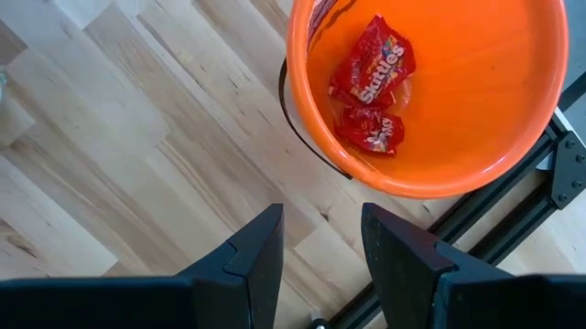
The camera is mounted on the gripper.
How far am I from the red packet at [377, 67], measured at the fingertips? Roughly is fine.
0.21 meters
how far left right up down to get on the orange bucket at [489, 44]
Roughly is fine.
right by 0.13 meters, then up by 0.06 meters
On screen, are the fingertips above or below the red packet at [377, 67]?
below
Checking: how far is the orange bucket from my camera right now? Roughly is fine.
0.21 meters
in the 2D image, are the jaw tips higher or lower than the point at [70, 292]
higher
